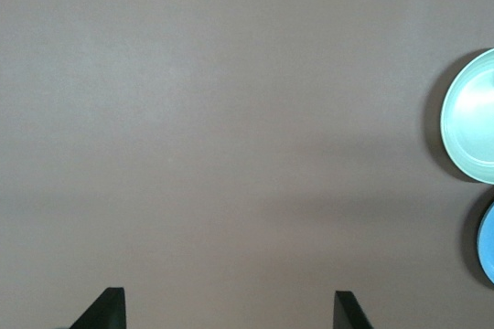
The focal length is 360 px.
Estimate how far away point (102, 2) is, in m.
0.49
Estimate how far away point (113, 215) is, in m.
0.54
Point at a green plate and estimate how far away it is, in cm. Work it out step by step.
Position in the image: (474, 123)
Edge pixels: (491, 49), (491, 183)
Size in the image = 183 - 49 = 134 px
Physical size ≈ 18.9 cm
Depth = focal length × physical size / size in the image = 360 × 18.9 / 134 = 50.8 cm
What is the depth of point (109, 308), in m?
0.13
